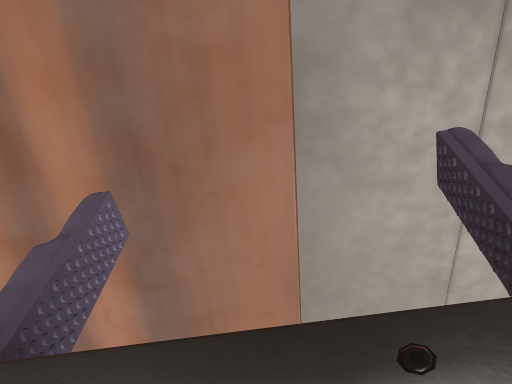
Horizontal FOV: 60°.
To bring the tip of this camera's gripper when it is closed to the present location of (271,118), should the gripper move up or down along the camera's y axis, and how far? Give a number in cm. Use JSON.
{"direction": "up", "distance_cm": 3.4}

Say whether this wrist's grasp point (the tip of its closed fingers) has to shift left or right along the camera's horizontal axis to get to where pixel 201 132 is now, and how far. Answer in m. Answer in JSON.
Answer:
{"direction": "left", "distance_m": 0.032}

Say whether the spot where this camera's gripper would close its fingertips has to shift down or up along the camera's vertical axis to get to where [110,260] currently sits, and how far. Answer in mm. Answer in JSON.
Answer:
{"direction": "down", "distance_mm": 25}

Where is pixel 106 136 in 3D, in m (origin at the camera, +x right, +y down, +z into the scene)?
(-0.075, -0.028, 0.221)

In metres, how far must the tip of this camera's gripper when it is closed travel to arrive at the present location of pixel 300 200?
1.101

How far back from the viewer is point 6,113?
0.704ft

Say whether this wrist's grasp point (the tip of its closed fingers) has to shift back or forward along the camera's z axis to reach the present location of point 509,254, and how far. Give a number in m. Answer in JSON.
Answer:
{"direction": "back", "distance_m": 0.054}

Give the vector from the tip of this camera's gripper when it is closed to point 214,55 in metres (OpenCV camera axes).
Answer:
(-0.024, -0.060, 0.047)

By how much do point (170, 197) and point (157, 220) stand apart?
18 millimetres

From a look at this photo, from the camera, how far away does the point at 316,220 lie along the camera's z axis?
128.3 cm

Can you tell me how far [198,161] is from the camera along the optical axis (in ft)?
0.747

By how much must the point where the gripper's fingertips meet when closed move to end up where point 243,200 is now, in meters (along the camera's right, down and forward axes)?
(-0.012, 0.006, 0.088)

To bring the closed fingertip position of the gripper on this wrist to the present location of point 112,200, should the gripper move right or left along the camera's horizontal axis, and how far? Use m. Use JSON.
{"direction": "left", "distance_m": 0.056}

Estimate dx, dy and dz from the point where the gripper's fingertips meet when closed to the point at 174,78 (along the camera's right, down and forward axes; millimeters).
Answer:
(-43, -51, 53)

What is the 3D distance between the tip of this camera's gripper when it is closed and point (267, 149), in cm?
7.4

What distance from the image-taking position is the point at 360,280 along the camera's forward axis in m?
1.403

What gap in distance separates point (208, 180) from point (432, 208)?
1155 millimetres

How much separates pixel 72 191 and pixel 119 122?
2.01 inches

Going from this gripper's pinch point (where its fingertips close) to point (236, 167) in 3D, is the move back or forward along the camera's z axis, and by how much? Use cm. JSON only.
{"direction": "forward", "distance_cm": 7.7}

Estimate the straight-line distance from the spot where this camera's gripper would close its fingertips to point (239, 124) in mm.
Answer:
73
